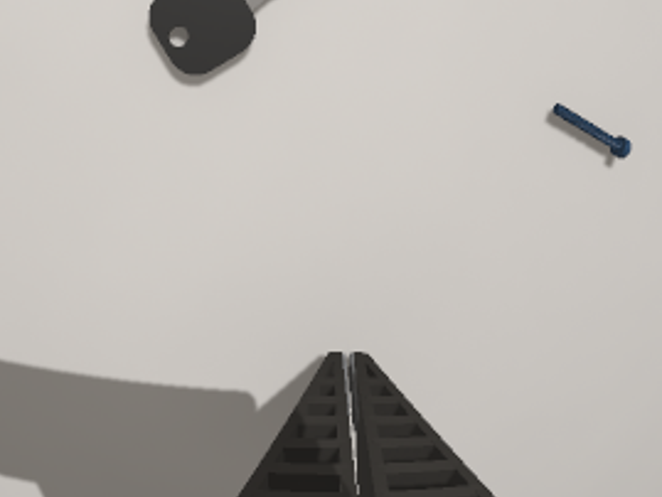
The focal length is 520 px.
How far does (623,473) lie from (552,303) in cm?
11.8

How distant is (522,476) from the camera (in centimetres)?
16.9

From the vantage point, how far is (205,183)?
105 mm

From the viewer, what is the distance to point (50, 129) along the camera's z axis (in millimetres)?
94

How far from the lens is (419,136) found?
0.112 m

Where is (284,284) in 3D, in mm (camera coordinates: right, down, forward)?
(-10, 8, 118)

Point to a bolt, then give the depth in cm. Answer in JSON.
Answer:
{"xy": [596, 131], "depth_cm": 11.8}

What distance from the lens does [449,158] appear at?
0.380 feet

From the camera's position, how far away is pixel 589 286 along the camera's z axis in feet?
0.465

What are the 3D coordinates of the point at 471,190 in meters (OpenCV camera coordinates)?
(0.033, -0.013, 0.120)

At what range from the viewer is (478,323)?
0.445 feet

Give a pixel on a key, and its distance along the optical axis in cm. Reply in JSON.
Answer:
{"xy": [232, 3], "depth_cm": 9.0}

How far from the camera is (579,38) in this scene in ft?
0.368
